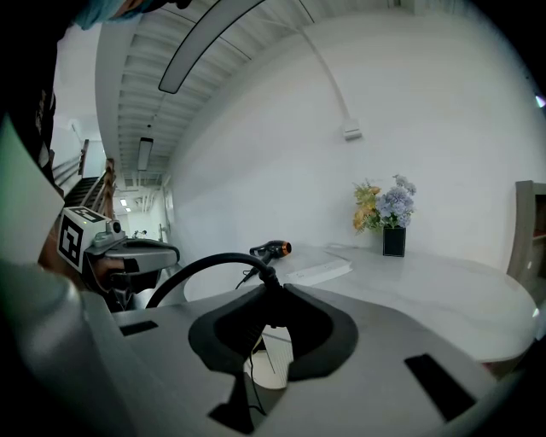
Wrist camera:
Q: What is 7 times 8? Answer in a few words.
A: It is 56
Q: Please compare the strip seen at (x=321, y=271) and pixel (x=262, y=234) and say which is nearer to the camera.
A: strip seen at (x=321, y=271)
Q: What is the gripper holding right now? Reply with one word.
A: Nothing
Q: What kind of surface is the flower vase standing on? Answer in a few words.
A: A white tabletop
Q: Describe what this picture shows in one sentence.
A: A wide-angle view from a gripper shows a white table against a white wall, with blue and yellow flowers in a black vase and a black and orange device, while another gripper with a black and white marker is at the left.
Q: Compare pixel (x=321, y=238) with pixel (x=165, y=235): which one is closer to the camera?
A: pixel (x=321, y=238)
